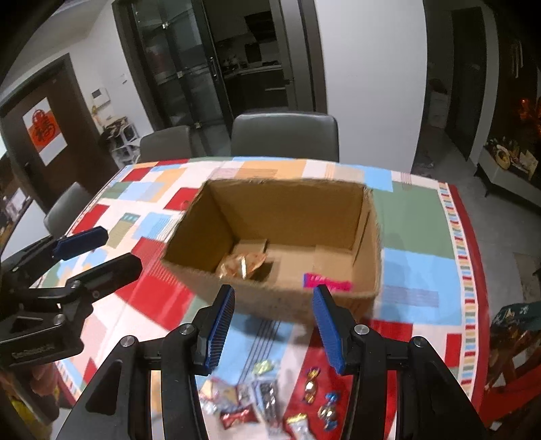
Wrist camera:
Find the distance between the spot at (144,256) and the camera.
[1] 308mm
[2] 431mm

2

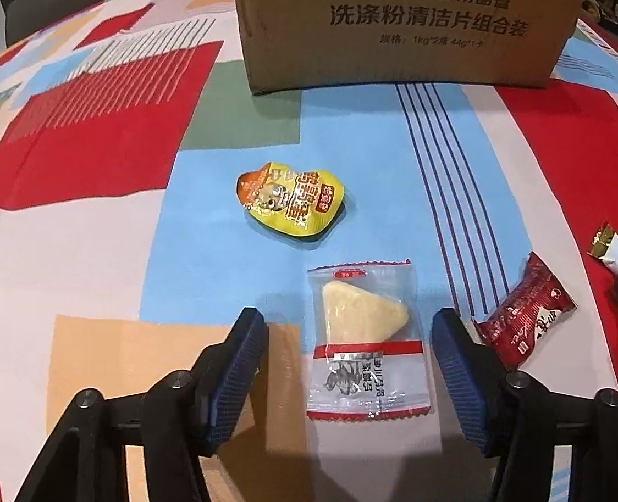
Find the distance between the spot at (368,368) and the camera.
[1] 267mm
[2] 175mm
[3] 115mm

3

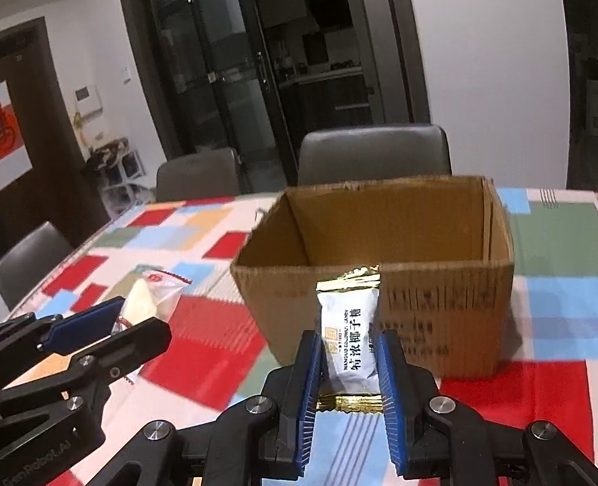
Find the distance between the spot at (419,464) and the camera.
[1] 60mm
[2] 178mm
[3] 306mm
[4] 103mm

1

